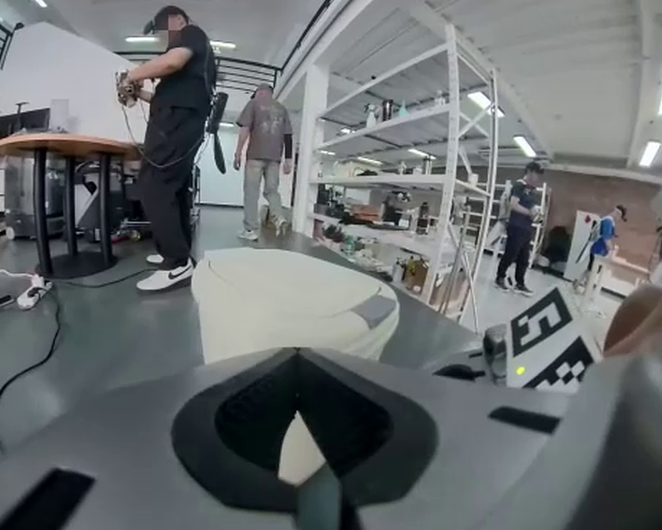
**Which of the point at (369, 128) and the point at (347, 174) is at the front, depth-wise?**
The point at (369, 128) is closer to the camera.

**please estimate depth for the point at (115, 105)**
Estimated at 1.7 m.

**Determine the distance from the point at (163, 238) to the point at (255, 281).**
It's about 1.1 m.

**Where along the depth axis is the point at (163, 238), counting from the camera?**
0.9 m from the camera.

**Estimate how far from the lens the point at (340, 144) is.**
2.1 m from the camera.

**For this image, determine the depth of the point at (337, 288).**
The camera is 0.3 m from the point at (337, 288).

